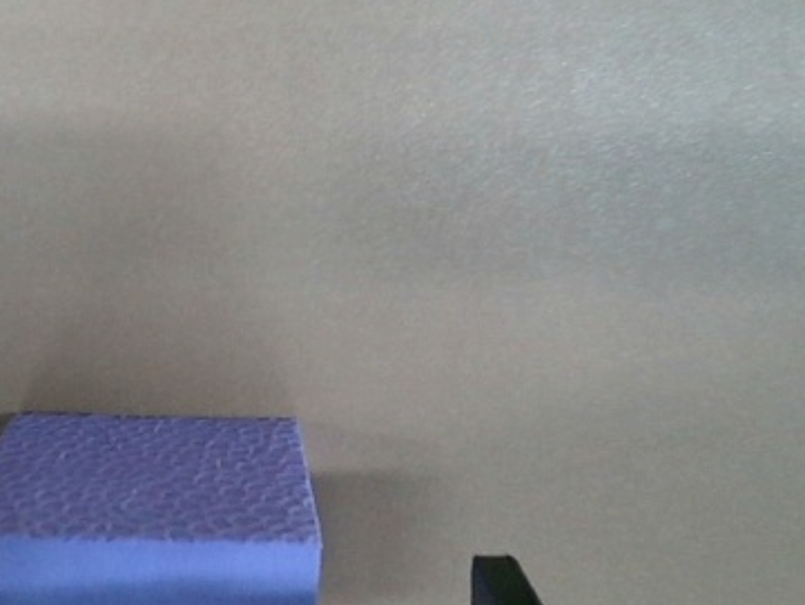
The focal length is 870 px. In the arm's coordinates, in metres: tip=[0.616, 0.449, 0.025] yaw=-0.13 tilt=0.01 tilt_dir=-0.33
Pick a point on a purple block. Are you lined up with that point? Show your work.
Purple block: pixel (123, 563)
Going straight down, the gripper lands at: (218, 574)
Offset right in the image ≈ -0.012 m
Offset up in the image ≈ 0.020 m
Image right, in the arm's axes = (cos(yaw), sin(yaw)) = (cos(-0.13), sin(-0.13)) = (0.992, -0.130)
Image up, in the arm's axes = (-sin(yaw), cos(yaw)) = (0.130, 0.992)
Move = offset right × image right + offset up × image up = -0.012 × (0.992, -0.130) + 0.020 × (0.130, 0.992) = (-0.009, 0.021) m
New position = tip + move = (0.616, 0.449) + (-0.009, 0.021) = (0.607, 0.470) m
Length of the move = √((-0.009)² + 0.021²) = 0.023 m
Lined up (within 0.02 m)? 0.023 ≥ 0.02, so no
